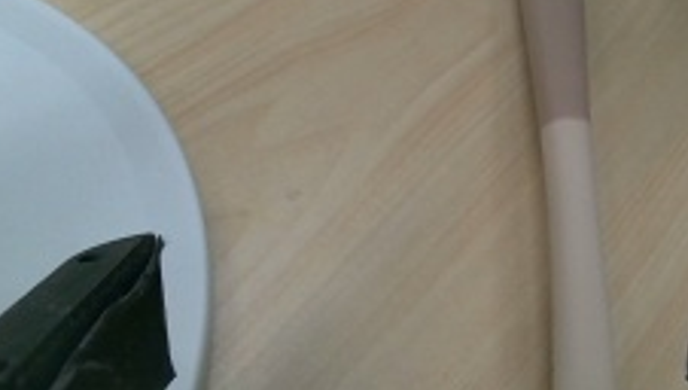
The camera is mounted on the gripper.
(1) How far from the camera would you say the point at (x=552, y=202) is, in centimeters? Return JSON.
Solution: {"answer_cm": 18.9}
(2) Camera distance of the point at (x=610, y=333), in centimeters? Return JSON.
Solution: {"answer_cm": 17.1}
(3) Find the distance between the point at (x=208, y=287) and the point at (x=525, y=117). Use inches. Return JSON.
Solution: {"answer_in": 4.5}
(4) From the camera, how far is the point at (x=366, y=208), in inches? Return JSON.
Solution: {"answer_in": 7.2}
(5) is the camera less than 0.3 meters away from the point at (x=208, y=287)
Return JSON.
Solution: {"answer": true}
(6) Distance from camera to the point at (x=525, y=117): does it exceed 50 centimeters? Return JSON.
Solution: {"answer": false}
